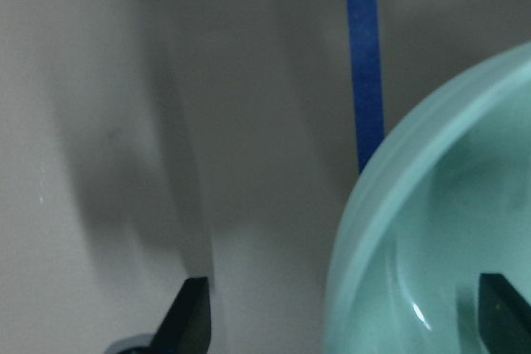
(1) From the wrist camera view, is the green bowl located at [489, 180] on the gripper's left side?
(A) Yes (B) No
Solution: B
